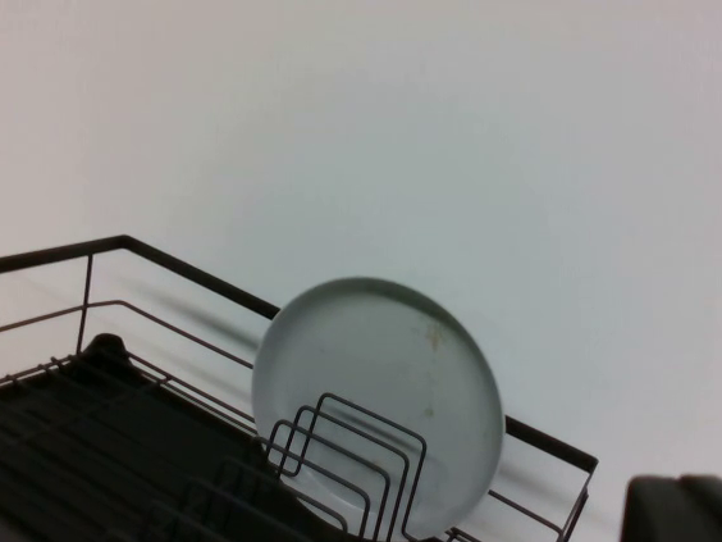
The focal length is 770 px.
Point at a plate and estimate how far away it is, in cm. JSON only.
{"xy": [366, 340], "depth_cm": 54.9}
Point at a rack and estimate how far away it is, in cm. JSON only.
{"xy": [92, 515], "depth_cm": 49.1}
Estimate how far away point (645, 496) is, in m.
0.11
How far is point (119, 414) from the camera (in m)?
0.59
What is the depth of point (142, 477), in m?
0.54
